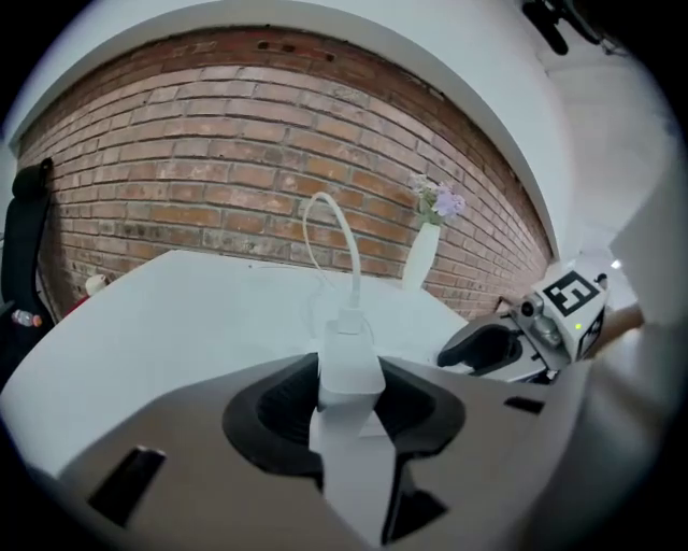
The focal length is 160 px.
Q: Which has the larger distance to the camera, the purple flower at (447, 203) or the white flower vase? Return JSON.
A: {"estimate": "white flower vase"}
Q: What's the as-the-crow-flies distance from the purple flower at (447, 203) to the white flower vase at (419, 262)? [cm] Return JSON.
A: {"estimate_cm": 17.8}
